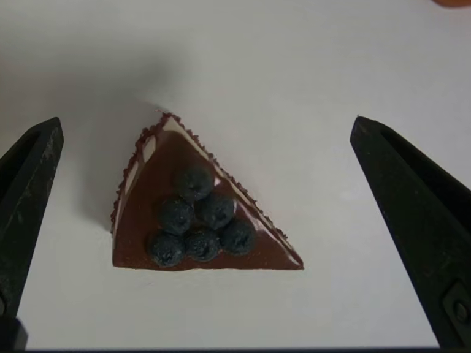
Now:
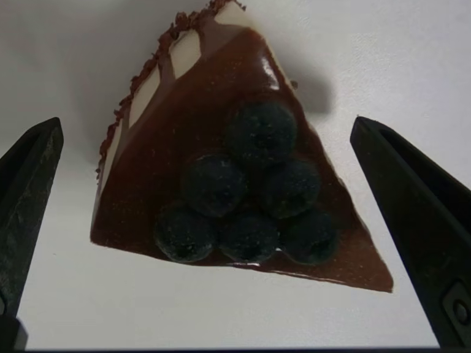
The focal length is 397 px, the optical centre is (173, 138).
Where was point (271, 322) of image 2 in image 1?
[258, 329]
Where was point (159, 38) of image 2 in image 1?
[135, 144]
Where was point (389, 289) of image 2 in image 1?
[301, 267]
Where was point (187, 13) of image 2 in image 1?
[148, 127]
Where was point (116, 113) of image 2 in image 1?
[117, 192]
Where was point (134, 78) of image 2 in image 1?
[124, 170]
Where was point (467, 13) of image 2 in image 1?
[313, 93]
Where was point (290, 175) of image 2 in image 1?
[213, 201]
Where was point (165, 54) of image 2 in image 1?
[140, 152]
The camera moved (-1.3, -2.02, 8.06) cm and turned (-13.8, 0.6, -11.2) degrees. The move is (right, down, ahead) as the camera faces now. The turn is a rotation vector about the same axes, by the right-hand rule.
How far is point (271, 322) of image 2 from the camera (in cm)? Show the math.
In image 1: (258, 329)
Lens distortion: small
With the camera's turn undone = (258, 329) rotated by (13.8, -0.6, 11.2) degrees = (220, 233)
Shift in y = 233 - 322 = -89 px
Pixels from centre = 233 - 138 = 95 px
Depth = (focal length · move down - pixels from centre · move ahead) / shift = (397 · (-2.02) - 95 · 8.06) / (-89) = (-801.94 - 765.7) / (-89) = -1567.64 / (-89) = 17.6 cm
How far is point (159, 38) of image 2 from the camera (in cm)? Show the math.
In image 1: (135, 144)
Lens distortion: small
With the camera's turn undone = (135, 144) rotated by (13.8, -0.6, 11.2) degrees = (139, 39)
Shift in x = 139 - 159 = -20 px
Pixels from centre = 139 - 173 = -34 px
Depth = (focal length · move right - pixels from centre · move ahead) / shift = (397 · (-1.3) - (-34) · 8.06) / (-20) = (-516.1 - (-274.04)) / (-20) = -242.06 / (-20) = 12.1 cm
